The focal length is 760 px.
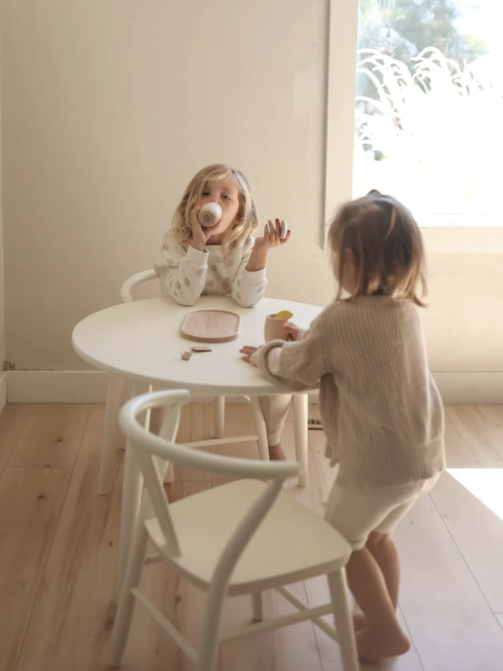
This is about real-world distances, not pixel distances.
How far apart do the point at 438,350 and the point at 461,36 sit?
4.00 feet

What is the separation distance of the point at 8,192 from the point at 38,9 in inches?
25.4

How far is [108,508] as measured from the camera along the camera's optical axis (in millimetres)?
2209

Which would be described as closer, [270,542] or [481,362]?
[270,542]

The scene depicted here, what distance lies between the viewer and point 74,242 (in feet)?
9.40

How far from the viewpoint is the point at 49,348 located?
117 inches

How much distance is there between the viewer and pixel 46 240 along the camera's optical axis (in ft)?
9.39

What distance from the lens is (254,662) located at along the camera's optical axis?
1.61 meters

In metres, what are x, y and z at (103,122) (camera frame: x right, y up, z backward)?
(-0.54, 0.78, -2.76)

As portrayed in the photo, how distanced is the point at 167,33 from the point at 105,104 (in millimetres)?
332

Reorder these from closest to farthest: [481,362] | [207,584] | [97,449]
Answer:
[207,584], [97,449], [481,362]

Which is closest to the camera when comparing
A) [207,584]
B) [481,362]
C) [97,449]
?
[207,584]

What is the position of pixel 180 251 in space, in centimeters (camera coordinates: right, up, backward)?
(-21, 25, -224)

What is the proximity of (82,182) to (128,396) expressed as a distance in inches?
31.9

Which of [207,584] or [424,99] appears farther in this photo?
[424,99]

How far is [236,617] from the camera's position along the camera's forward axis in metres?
1.75

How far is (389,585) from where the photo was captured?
162 cm

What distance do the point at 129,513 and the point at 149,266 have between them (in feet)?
4.59

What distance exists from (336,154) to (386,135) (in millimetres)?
281

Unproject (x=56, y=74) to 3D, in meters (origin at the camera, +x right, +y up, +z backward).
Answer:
(-0.70, 0.93, -2.71)

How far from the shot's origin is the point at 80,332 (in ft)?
5.98

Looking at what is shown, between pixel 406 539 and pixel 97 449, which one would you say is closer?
pixel 406 539

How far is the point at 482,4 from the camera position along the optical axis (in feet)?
9.46
